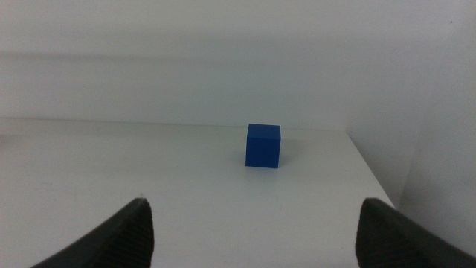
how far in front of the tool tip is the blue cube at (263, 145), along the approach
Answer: 363 millimeters or so.
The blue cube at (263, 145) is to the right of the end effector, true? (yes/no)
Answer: yes
